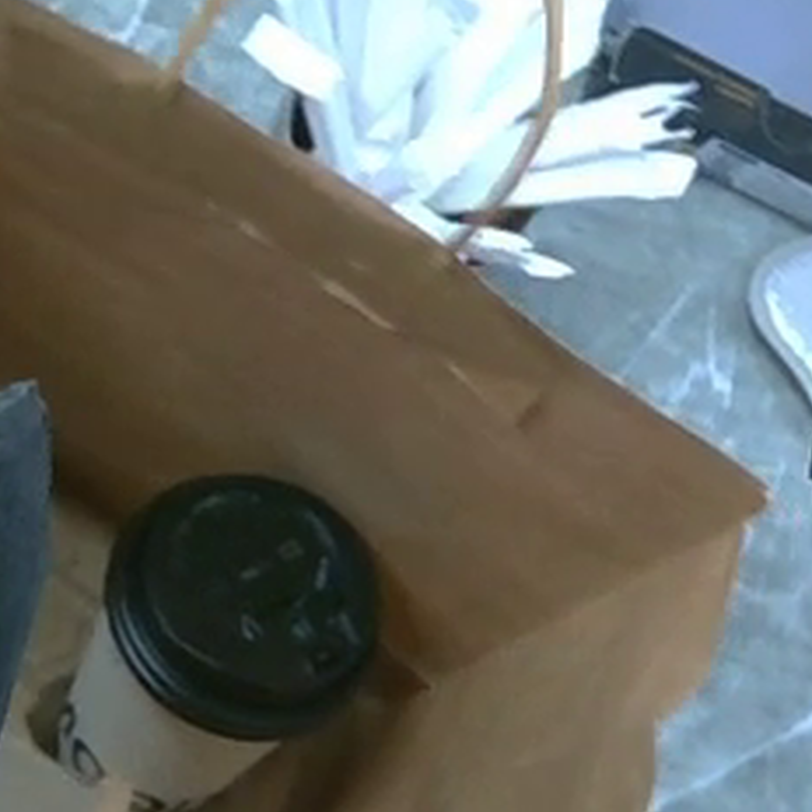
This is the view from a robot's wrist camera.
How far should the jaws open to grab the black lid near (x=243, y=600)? approximately 8.3 cm
